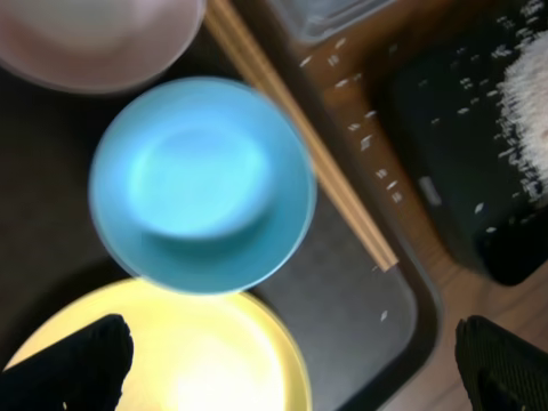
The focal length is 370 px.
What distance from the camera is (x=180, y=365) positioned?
241 mm

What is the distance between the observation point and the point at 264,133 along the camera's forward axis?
23.6 centimetres

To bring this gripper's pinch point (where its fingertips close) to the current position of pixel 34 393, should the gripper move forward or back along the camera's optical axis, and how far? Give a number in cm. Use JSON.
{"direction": "back", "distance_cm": 3.0}

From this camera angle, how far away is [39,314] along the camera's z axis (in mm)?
225

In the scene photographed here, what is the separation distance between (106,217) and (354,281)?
17.3cm

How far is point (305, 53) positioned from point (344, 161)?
8.5 cm

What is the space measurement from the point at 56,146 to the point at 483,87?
329 millimetres

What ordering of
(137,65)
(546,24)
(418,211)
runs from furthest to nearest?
1. (546,24)
2. (418,211)
3. (137,65)

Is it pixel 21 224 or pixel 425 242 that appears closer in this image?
pixel 21 224

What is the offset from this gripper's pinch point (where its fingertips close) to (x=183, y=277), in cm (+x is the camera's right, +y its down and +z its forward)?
(-5.4, 0.7, 11.7)

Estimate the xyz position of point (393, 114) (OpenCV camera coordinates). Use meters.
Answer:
(0.088, -0.067, 0.269)

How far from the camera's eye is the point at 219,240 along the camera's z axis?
0.25 m

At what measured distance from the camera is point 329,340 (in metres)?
0.27

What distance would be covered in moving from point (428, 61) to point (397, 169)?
0.09 m

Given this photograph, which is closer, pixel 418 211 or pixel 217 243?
pixel 217 243

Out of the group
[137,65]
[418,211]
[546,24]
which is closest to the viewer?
[137,65]

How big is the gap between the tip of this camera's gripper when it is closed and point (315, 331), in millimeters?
183

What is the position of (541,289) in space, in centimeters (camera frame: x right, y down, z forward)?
(24.3, 7.6, 32.3)

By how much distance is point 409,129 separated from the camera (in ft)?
0.84

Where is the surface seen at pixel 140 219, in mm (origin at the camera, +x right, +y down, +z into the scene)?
(-81, 9, 231)

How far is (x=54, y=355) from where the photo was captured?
2.84 inches

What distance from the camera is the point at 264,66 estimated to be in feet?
0.85

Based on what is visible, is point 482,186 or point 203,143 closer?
point 203,143

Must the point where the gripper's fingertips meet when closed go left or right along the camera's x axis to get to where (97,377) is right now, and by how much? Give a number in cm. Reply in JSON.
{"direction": "left", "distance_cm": 4.3}

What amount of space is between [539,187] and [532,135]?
0.156 feet

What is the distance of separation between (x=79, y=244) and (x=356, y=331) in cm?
19.9

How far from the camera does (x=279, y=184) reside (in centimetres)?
24.3
